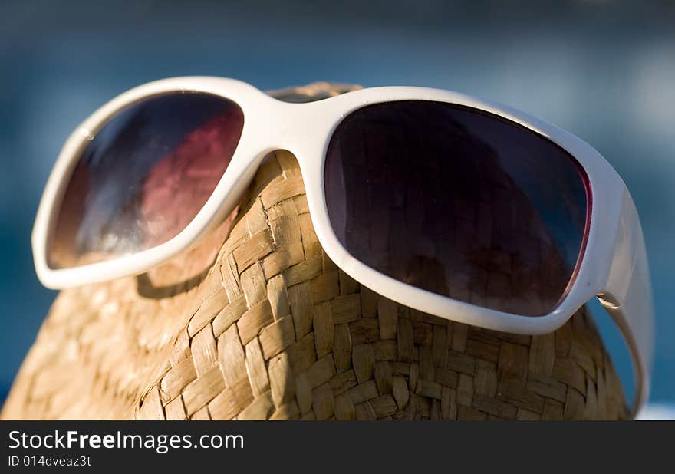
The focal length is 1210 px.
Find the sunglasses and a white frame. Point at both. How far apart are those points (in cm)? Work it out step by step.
Sunglasses: pixel (363, 196), depth ≈ 26.6 cm
White frame: pixel (308, 146), depth ≈ 27.2 cm
Gap across the image ≈ 1.7 cm
Depth gap = 27.2 - 26.6 = 0.6 cm
Straight-line distance = √(gap across the image² + depth gap²) = √(1.7² + 0.6²) = 1.8 cm
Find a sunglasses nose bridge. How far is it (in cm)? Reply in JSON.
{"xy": [297, 127], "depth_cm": 27.6}
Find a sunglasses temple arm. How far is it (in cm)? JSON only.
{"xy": [632, 297], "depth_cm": 29.4}
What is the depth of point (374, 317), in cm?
26.6
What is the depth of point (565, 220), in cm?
27.6
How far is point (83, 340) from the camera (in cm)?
31.9
